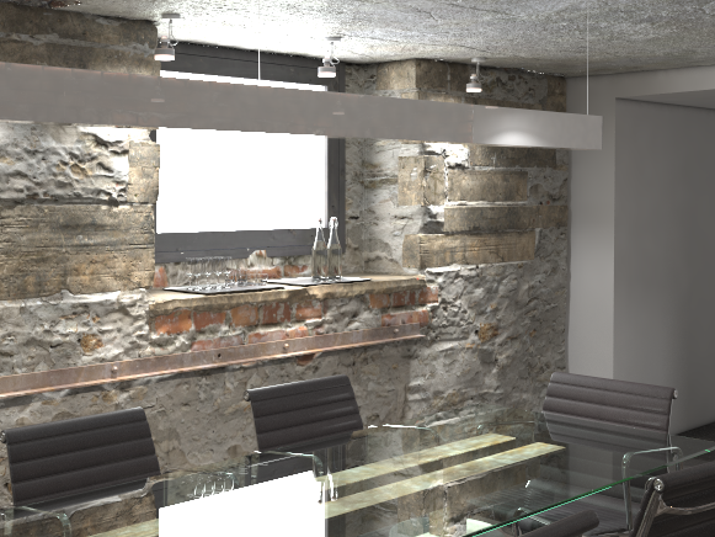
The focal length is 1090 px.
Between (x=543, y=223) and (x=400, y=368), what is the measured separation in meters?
1.39

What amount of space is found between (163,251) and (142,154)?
675 millimetres

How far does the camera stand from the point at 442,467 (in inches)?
123

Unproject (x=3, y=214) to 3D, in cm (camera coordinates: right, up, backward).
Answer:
(-124, 19, -374)

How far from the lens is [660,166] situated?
260 inches

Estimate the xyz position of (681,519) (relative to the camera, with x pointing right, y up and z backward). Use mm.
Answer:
(787, -610, -2749)

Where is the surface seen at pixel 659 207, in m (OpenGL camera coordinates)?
(1.79, 0.37, -6.61)

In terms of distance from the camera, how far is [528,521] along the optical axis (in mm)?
3469

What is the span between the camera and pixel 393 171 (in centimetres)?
555

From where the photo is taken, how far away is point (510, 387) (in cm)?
602

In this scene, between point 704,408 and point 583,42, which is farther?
point 704,408

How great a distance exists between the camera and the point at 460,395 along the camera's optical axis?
18.8ft

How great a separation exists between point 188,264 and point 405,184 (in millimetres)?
1412

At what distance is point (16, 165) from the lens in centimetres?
375

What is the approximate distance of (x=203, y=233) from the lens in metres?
4.87

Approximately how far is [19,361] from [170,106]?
5.84 ft

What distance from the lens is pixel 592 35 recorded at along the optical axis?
4.65 m

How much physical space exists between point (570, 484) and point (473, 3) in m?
1.75

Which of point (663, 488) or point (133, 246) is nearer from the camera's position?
point (663, 488)

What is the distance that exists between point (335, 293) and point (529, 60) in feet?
5.34

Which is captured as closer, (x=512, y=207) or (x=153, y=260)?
(x=153, y=260)

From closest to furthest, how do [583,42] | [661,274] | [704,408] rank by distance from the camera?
[583,42]
[661,274]
[704,408]

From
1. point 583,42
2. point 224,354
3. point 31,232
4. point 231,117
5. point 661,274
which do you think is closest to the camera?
point 231,117
